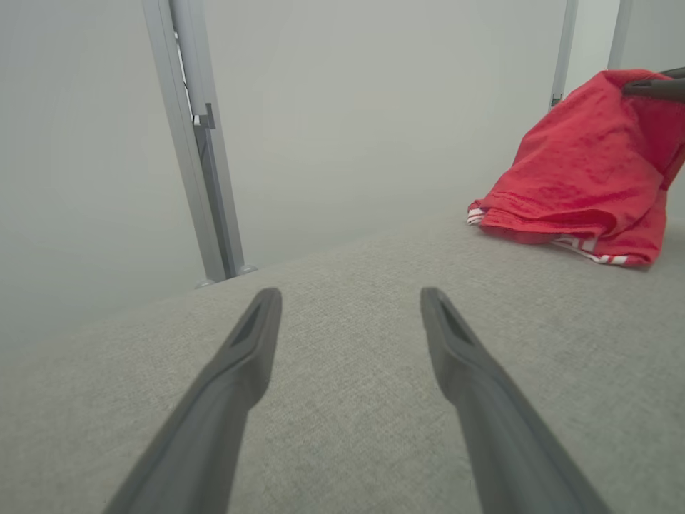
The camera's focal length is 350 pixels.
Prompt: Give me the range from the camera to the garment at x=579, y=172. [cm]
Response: 30.9cm.

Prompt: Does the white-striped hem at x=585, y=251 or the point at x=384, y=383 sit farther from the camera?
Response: The white-striped hem at x=585, y=251, by depth.

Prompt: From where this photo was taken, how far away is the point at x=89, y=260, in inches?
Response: It's 18.2in away.

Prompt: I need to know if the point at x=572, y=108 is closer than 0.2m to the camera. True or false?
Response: False

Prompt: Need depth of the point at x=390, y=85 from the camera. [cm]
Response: 64.3cm.

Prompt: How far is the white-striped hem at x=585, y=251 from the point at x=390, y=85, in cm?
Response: I get 48.2cm.

